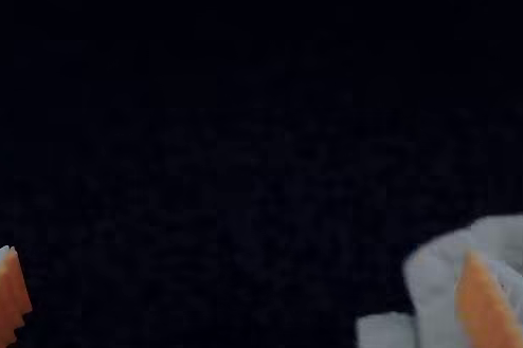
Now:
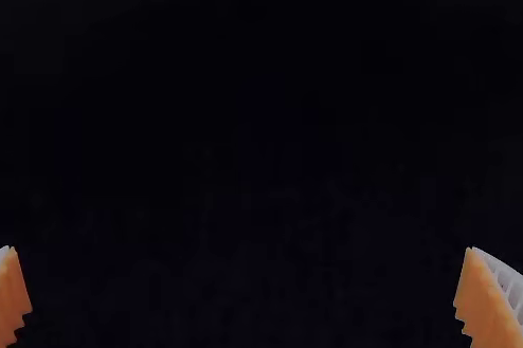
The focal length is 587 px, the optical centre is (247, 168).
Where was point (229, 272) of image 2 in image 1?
[378, 6]
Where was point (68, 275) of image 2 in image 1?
[169, 8]
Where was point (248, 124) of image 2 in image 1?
out of view
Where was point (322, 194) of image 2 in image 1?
out of view
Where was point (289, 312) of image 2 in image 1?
[455, 54]
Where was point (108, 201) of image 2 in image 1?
out of view
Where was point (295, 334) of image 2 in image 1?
[465, 79]
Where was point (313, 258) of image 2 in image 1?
[476, 3]
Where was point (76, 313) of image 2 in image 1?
[177, 47]
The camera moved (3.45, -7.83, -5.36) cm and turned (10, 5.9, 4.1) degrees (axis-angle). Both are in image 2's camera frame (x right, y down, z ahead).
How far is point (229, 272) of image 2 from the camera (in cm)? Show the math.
Match in image 1: (378, 6)
Lens distortion: too large to triangulate
Estimated depth ≈ 28.3 cm
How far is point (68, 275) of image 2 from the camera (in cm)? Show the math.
Match in image 1: (169, 8)
Lens distortion: too large to triangulate
Estimated depth ≈ 29.0 cm
